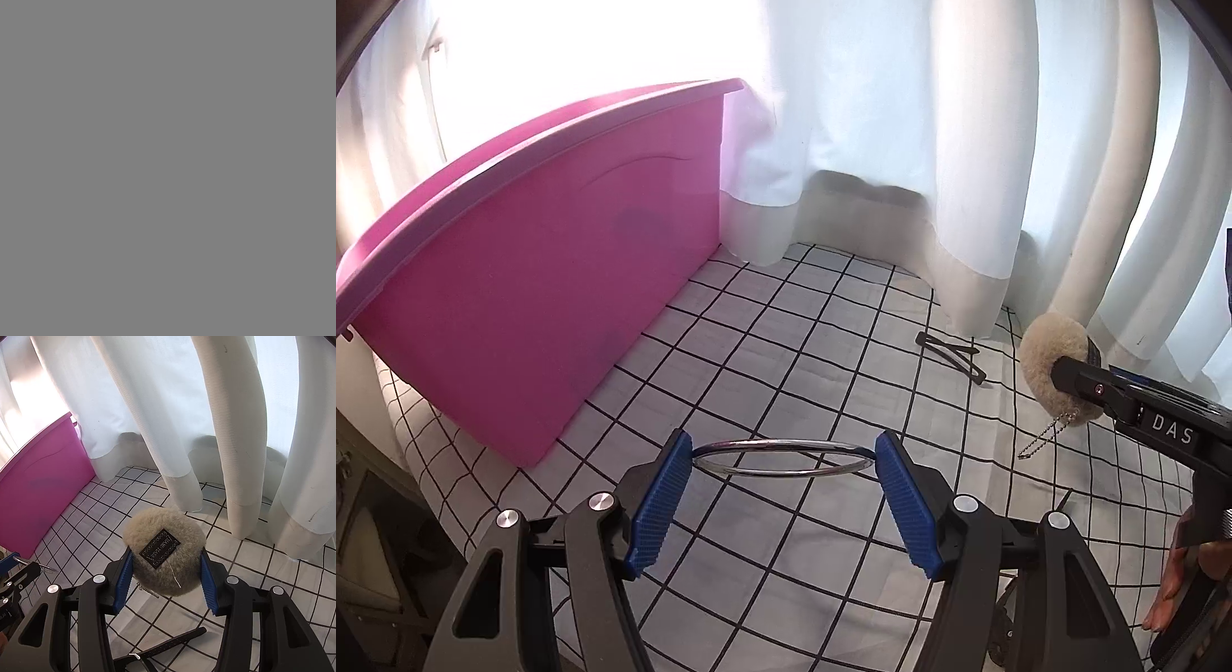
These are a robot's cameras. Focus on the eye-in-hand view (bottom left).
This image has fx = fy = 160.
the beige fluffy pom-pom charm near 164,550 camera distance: 3.9 in
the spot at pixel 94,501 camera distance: 12.6 in
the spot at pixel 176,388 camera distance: 6.9 in
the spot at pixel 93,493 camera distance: 13.4 in
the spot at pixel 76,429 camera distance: 11.4 in
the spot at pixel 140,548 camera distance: 4.0 in
